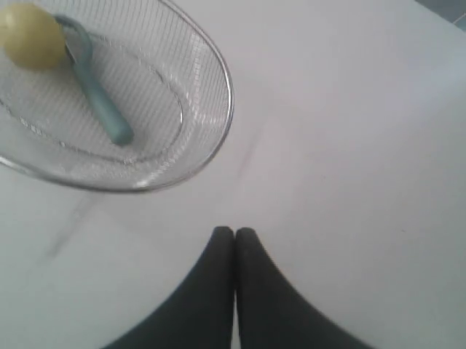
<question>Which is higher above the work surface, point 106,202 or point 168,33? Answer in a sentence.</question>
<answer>Point 168,33 is higher.</answer>
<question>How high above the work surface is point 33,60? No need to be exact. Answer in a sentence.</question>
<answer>Its height is 3 centimetres.</answer>
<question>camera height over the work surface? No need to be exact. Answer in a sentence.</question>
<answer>It's 39 centimetres up.</answer>
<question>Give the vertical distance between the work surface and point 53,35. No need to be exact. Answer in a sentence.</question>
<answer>It's 4 centimetres up.</answer>
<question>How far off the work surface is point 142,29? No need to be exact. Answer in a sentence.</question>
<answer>It's 3 centimetres up.</answer>
